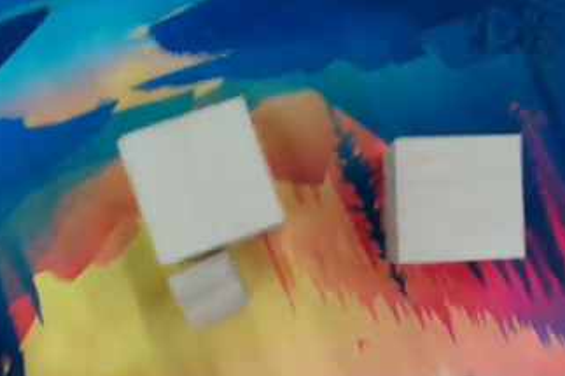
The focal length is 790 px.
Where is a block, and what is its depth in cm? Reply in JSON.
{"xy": [198, 174], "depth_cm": 36.1}
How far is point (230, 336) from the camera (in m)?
0.418
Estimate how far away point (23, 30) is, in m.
0.411
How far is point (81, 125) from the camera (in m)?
0.413
